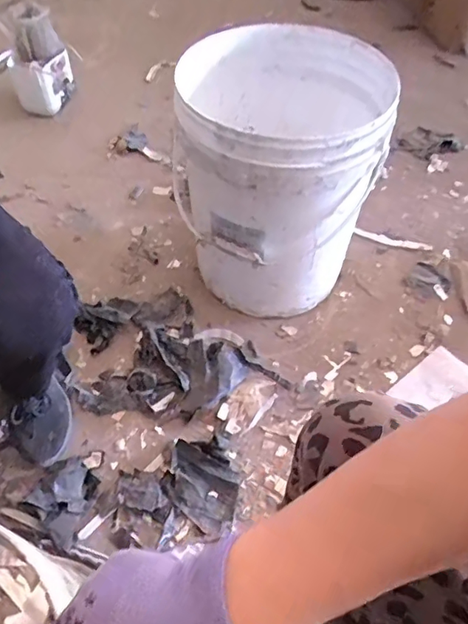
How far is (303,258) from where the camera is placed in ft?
2.603

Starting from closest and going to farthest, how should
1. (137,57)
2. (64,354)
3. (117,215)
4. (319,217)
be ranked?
(319,217)
(64,354)
(117,215)
(137,57)

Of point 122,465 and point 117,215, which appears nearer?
point 122,465

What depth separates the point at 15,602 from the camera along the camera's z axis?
33.5 centimetres

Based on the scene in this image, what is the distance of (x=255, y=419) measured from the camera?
83.6cm

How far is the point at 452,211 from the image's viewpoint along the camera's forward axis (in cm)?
120.0

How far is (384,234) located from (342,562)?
3.093 feet

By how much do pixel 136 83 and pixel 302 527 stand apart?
1444 millimetres

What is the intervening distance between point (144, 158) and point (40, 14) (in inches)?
16.55

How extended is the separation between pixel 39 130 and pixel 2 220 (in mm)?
990

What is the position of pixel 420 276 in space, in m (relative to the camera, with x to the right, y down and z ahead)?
(0.382, -0.073, 1.027)

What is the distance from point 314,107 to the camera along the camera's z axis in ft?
3.063

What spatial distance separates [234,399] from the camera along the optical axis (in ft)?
2.785

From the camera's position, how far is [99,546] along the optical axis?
2.364 ft

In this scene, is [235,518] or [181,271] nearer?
[235,518]

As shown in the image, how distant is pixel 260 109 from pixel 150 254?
0.355 meters

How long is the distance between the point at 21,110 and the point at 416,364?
3.806 ft

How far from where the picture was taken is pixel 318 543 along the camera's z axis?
241 mm

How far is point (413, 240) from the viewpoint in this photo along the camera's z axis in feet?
3.609

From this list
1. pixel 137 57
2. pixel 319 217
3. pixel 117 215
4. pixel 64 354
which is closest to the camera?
pixel 319 217

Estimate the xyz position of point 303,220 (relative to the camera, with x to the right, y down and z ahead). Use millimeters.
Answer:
(101, -133, 725)

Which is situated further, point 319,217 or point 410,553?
point 319,217

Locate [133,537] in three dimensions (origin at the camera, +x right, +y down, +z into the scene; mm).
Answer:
(-146, 326, 724)
